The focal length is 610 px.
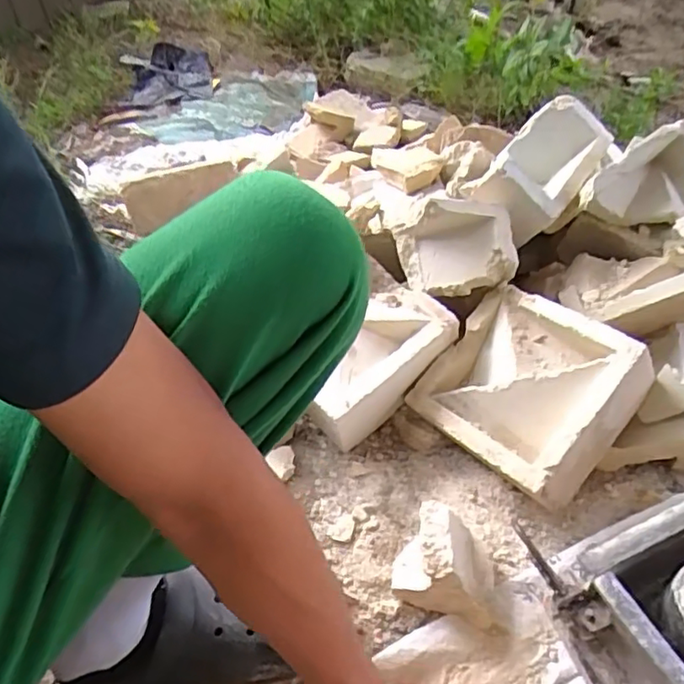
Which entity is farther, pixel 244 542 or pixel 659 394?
pixel 659 394

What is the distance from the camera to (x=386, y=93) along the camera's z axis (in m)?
1.297

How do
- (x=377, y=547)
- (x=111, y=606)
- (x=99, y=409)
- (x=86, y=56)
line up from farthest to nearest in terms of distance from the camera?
(x=86, y=56)
(x=377, y=547)
(x=111, y=606)
(x=99, y=409)

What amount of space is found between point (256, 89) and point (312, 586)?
130.7 centimetres

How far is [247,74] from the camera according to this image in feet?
4.786

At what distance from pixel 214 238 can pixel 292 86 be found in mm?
1206

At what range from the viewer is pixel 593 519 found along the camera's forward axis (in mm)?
683

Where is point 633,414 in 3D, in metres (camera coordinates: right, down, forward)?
(0.330, 0.082, 0.690)

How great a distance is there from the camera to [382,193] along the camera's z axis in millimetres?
922

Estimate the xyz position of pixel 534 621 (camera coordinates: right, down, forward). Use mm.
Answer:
(189, 274, 598)

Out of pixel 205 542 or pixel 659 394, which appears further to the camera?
pixel 659 394

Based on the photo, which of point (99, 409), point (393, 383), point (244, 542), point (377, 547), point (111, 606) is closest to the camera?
point (99, 409)

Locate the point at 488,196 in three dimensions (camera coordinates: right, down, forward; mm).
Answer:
(181, -178, 748)

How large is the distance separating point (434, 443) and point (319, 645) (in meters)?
0.395

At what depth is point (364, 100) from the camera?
4.248 feet

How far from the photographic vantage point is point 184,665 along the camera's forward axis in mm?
531

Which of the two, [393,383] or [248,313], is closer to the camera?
[248,313]

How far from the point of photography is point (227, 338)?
35.7 cm

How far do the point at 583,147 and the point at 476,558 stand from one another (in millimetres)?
558

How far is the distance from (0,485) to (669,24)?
256.9 centimetres

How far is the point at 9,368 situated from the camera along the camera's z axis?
239 mm

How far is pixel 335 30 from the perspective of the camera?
4.609 ft

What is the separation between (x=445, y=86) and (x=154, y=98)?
2.137ft
